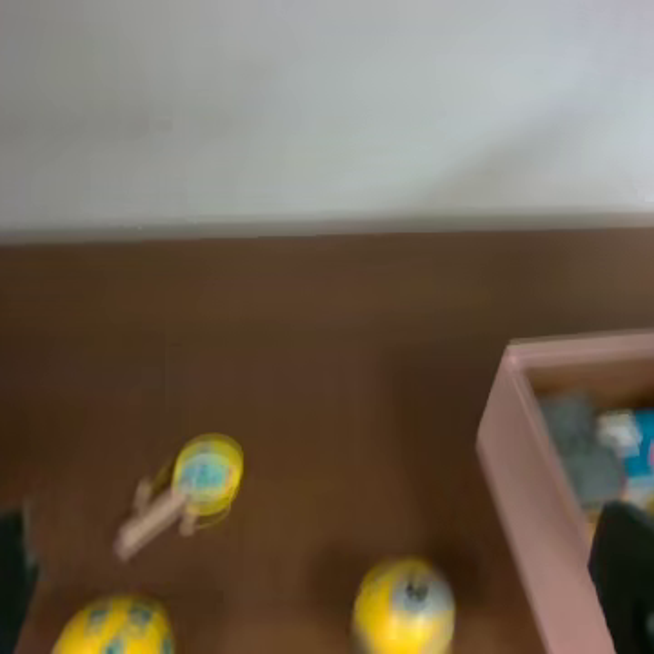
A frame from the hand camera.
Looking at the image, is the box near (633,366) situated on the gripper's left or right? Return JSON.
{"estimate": "right"}
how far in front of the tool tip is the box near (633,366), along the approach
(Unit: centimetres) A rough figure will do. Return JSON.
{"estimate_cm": 29}
